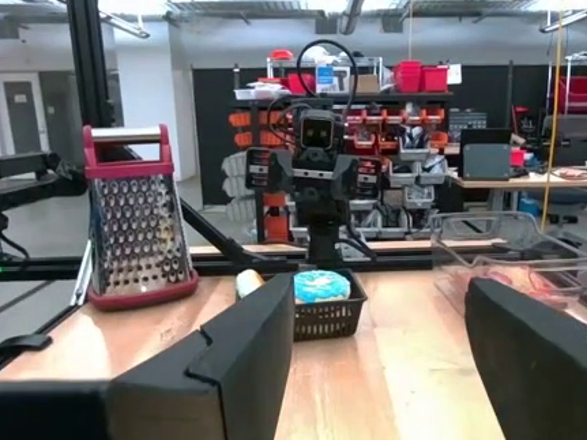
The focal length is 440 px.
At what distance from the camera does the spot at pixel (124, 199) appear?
0.641 meters.

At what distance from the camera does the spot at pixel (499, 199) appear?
2.443 meters.

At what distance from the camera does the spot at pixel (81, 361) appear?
0.515 meters.

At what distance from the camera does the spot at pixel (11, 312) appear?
3.051 meters.

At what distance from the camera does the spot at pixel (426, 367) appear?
0.459 meters.

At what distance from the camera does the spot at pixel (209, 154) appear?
4.744 meters.

